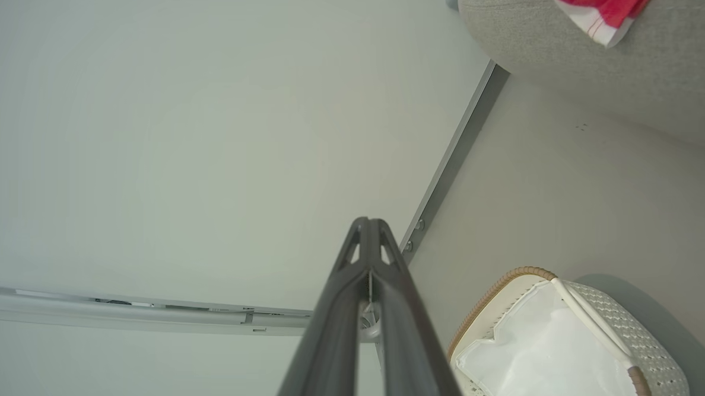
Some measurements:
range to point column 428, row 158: 76.4 centimeters.
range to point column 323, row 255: 88.4 centimeters.
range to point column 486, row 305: 45.3 centimeters.
